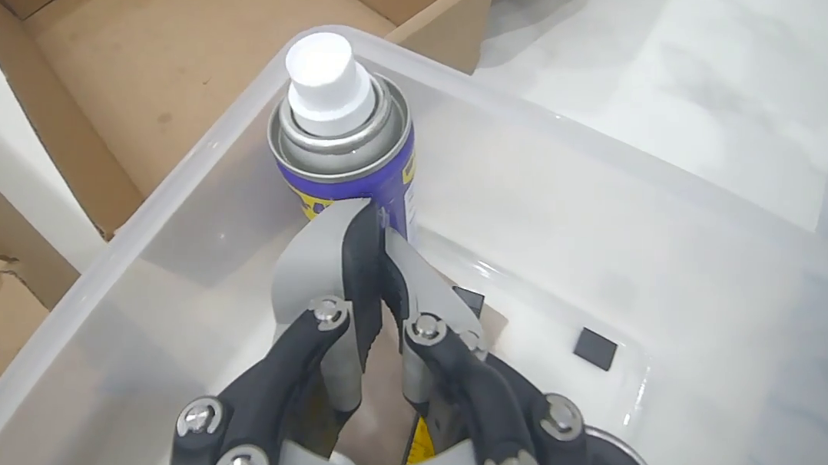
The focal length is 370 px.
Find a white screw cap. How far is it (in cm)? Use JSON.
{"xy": [331, 93], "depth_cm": 9.0}
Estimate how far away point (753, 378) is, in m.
0.16
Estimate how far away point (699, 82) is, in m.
0.23
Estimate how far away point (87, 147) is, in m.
0.20
